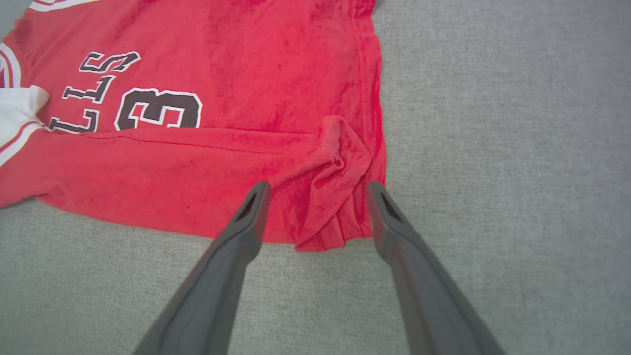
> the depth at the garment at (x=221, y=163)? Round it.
about 17 cm
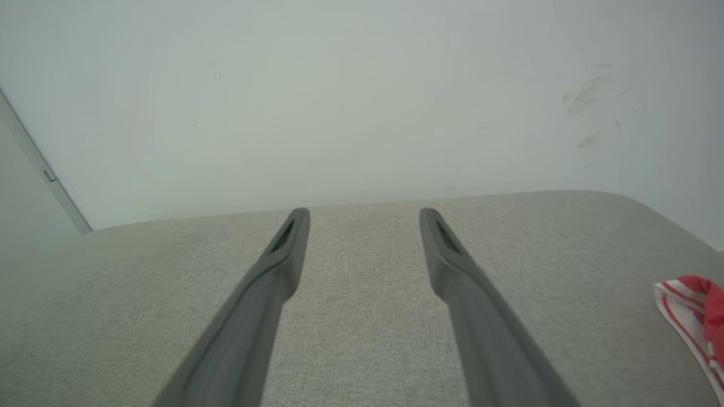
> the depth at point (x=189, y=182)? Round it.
about 73 cm
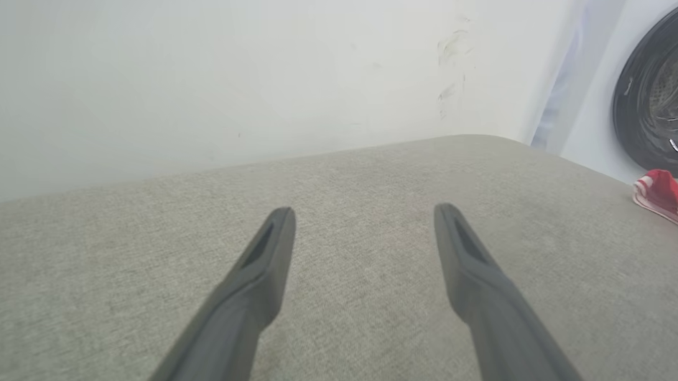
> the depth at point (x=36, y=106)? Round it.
about 38 cm
